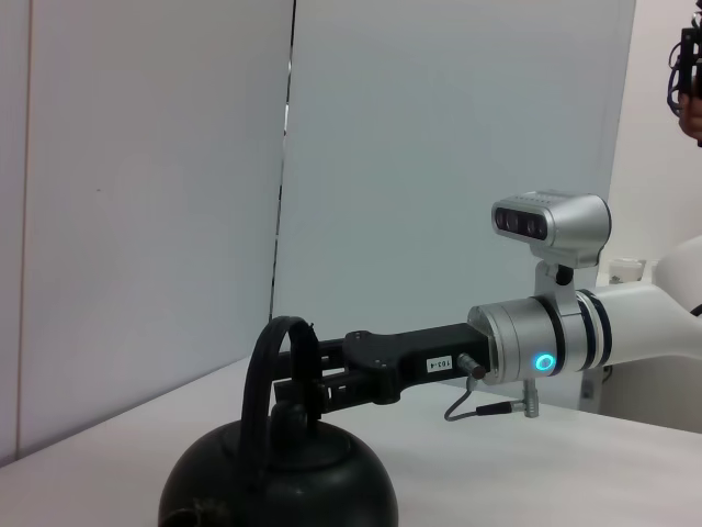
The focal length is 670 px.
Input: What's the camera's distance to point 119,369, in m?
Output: 0.619 m
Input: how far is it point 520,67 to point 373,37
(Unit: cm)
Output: 18.3 cm
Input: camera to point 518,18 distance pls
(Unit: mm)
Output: 760 mm
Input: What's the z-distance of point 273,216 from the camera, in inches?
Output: 34.3 in
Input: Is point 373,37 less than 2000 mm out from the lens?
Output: Yes
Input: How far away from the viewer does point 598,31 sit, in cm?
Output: 73.1 cm
